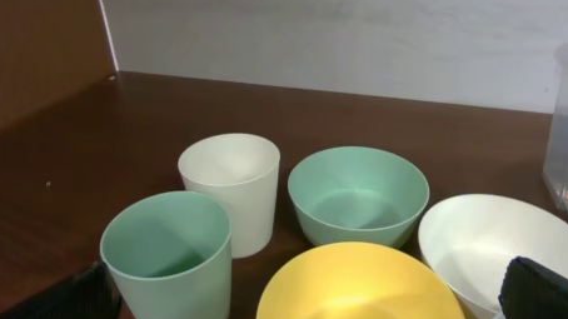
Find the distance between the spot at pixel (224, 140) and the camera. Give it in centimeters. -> approx. 35.1 cm
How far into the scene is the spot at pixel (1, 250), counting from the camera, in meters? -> approx. 0.370 m
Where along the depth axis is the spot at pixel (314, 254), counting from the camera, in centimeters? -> approx. 28.0 cm
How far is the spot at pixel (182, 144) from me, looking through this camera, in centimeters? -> approx. 51.6 cm
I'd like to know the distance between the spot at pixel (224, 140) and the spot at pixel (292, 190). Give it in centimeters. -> approx. 7.2 cm
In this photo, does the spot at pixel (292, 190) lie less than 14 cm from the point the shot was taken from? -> no
